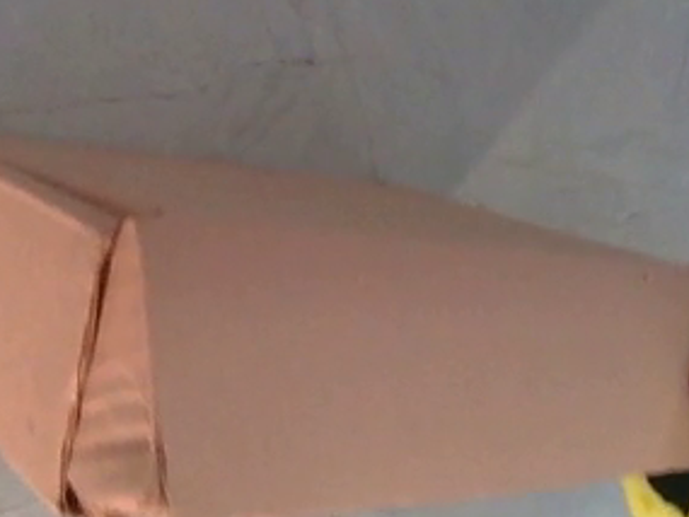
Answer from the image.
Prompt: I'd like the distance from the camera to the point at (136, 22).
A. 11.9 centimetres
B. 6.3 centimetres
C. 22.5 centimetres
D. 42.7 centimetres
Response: C.

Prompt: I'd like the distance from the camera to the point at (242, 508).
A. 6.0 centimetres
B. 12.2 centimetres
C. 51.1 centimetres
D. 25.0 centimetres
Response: B.

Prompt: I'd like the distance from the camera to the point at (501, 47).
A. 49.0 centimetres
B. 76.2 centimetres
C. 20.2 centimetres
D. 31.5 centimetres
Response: D.

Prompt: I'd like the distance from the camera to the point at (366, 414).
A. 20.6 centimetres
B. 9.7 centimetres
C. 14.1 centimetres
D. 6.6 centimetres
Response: C.

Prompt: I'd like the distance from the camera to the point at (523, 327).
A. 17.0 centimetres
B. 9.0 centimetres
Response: A.

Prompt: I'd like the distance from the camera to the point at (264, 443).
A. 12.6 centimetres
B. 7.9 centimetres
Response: A.

